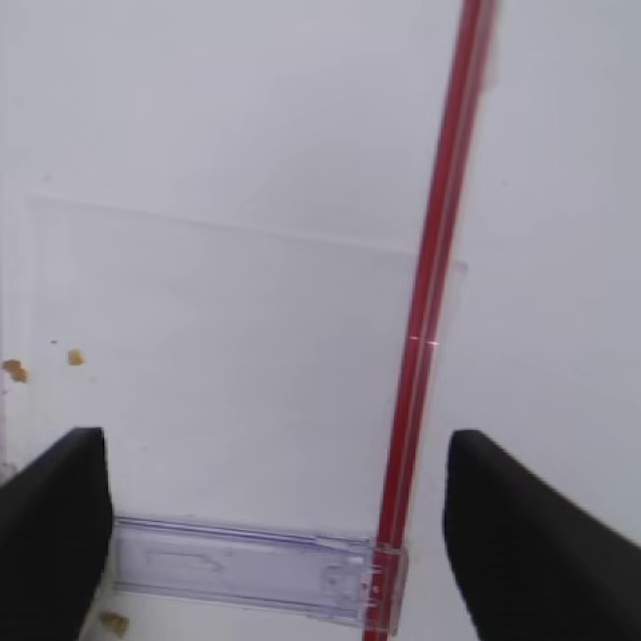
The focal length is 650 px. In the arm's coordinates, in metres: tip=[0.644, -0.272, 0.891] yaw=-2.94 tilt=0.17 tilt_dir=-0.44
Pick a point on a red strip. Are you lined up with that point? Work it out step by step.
Red strip: pixel (476, 23)
Spot straight below the gripper: (320, 301)
Error right in the image: about 0.045 m
Error up in the image: about 0.092 m
Image right, in the arm's axes = (cos(yaw), sin(yaw)) = (cos(-2.94), sin(-2.94)) = (-0.980, -0.200)
Image up, in the arm's axes = (-sin(yaw), cos(yaw)) = (0.200, -0.980)
Move = error right * image right + error up * image up = 0.045 * (-0.980, -0.200) + 0.092 * (0.200, -0.980) = (-0.026, -0.099) m
Goal = tip + move = (0.644, -0.272) + (-0.026, -0.099) = (0.618, -0.371) m
Distance to move = sqrt((-0.026)^2 + (-0.099)^2) = 0.102 m
Lined up (within 0.02 m)? 0.102 >= 0.02, so no
